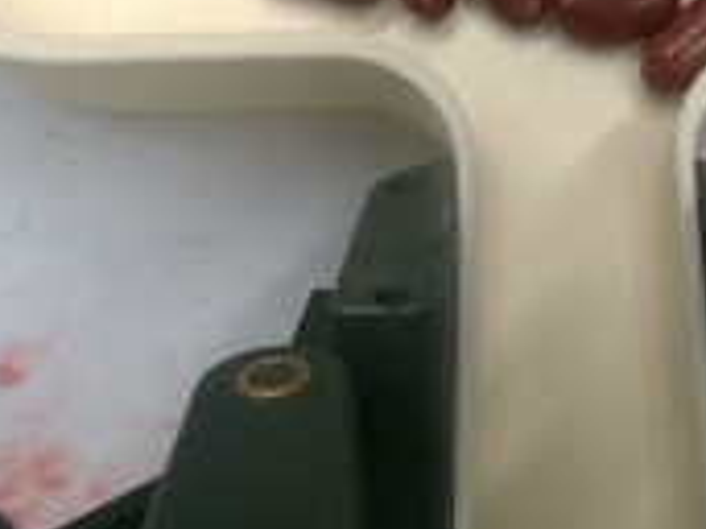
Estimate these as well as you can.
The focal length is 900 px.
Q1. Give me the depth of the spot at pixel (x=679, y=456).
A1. About 93 mm from the camera.

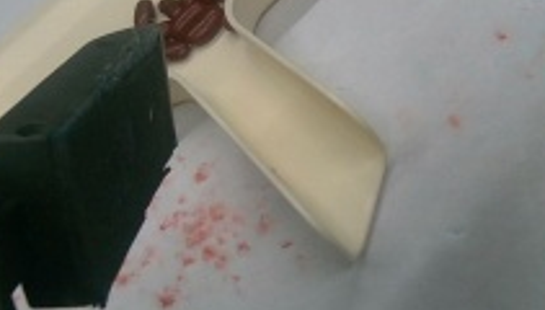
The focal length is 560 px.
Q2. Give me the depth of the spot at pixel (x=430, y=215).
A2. About 141 mm from the camera.

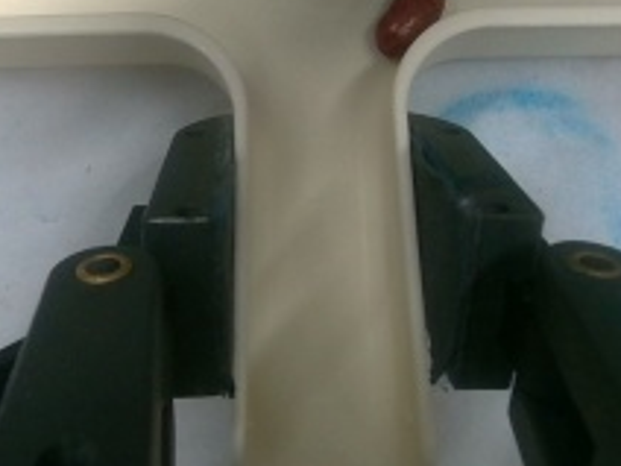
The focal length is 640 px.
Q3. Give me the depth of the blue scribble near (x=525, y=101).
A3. About 115 mm from the camera.

